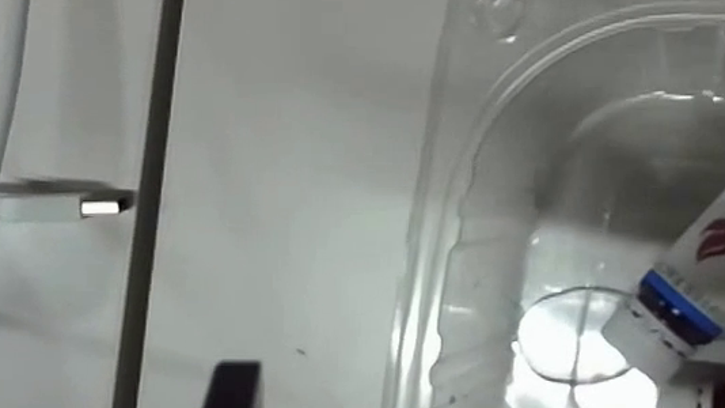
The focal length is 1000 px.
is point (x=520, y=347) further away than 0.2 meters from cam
yes

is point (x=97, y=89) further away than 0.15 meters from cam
yes

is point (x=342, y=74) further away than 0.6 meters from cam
no

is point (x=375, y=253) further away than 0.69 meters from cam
no

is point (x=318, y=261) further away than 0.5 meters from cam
no

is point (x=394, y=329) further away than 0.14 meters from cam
yes

